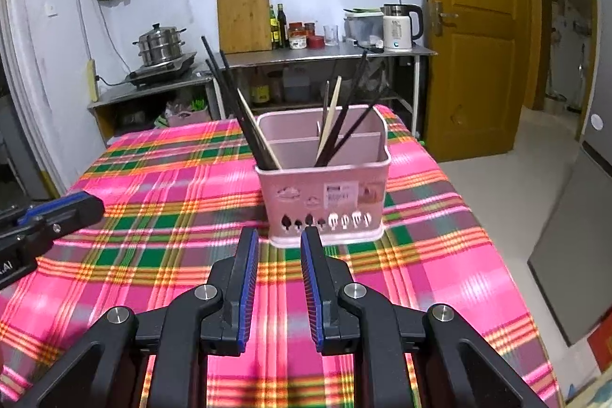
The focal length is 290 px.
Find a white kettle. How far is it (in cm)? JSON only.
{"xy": [400, 37], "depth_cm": 120.0}
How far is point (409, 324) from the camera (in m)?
0.067
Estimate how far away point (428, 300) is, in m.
0.253
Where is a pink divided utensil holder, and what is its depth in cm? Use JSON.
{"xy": [339, 197], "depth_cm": 31.6}
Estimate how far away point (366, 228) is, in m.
0.341
